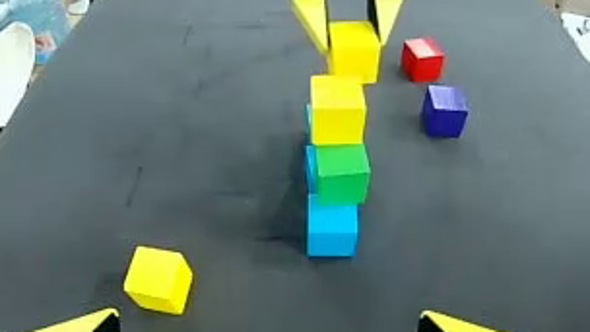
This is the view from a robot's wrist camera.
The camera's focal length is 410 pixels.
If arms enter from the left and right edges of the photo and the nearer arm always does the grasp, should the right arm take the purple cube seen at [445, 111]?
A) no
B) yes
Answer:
B
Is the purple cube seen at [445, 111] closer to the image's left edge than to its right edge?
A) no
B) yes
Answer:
A
